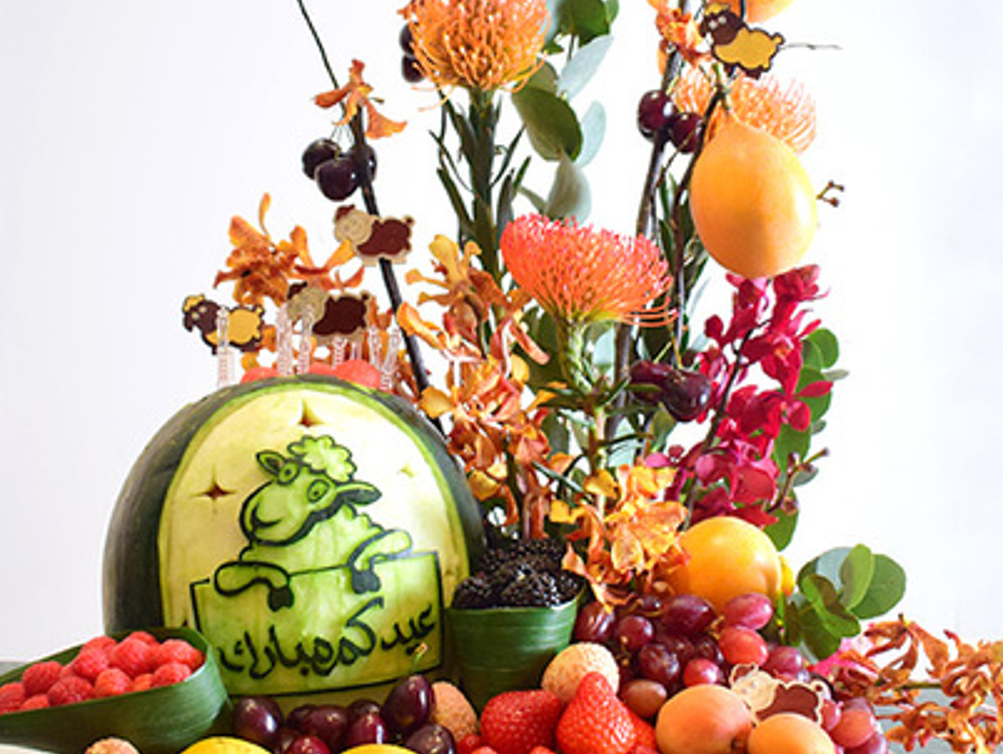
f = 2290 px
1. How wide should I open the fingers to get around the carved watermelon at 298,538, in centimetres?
18.4 cm
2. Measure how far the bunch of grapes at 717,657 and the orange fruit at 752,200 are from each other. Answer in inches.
8.9 in
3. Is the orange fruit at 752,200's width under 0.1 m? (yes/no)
Yes
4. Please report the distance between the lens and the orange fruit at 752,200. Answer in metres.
1.113 m
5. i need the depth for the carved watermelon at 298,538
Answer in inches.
44.7 in
